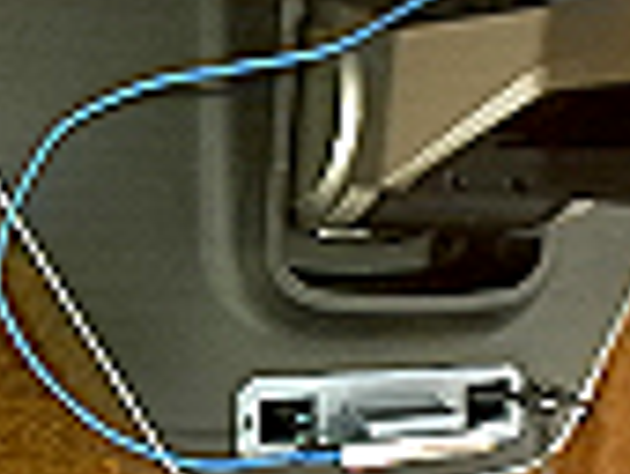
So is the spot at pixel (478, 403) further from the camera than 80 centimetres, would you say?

nope

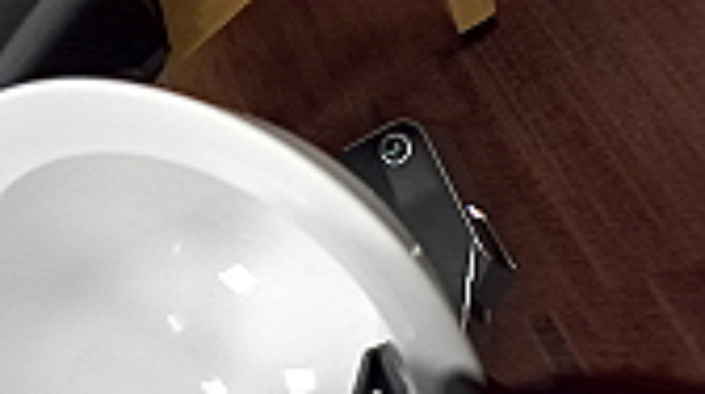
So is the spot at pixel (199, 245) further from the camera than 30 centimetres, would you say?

nope

